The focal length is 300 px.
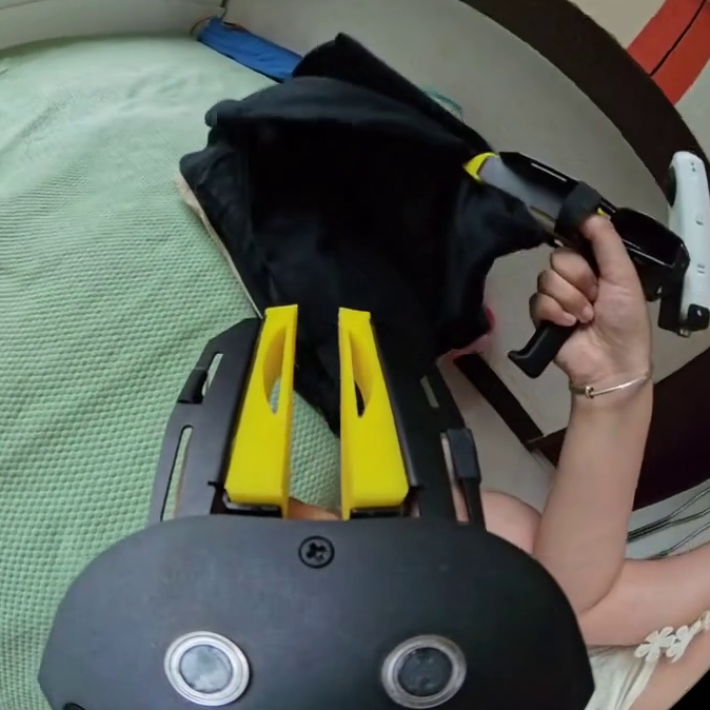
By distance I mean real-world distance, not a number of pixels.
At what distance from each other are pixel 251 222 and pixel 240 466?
25.5cm

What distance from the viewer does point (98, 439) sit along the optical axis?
0.188 metres

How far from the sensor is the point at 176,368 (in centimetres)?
25.1

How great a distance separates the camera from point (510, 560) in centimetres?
5.0

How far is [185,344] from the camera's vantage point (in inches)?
10.38

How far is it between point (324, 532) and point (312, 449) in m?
0.253

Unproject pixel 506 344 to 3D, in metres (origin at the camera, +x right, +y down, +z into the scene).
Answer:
(0.746, -0.039, 1.376)

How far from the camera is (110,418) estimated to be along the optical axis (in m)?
0.201

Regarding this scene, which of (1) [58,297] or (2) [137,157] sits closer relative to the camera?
(1) [58,297]

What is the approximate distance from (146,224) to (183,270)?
88mm

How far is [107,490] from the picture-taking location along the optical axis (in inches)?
6.93

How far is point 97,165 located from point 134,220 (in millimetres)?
148

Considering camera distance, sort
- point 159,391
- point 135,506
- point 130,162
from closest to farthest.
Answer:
point 135,506 < point 159,391 < point 130,162

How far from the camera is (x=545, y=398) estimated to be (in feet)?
4.686

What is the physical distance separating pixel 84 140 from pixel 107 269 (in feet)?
1.002

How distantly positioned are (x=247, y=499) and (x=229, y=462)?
0.43 inches

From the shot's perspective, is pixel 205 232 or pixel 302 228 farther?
pixel 205 232

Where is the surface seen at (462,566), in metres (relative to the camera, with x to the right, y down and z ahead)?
(0.022, 0.042, 0.049)

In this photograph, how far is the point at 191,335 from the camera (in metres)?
0.271

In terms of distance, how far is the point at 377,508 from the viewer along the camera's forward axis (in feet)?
0.222

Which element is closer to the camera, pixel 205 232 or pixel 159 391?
pixel 159 391

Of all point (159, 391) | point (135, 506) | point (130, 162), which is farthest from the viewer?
point (130, 162)

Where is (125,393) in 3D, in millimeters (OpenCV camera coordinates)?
(-203, 39, 216)
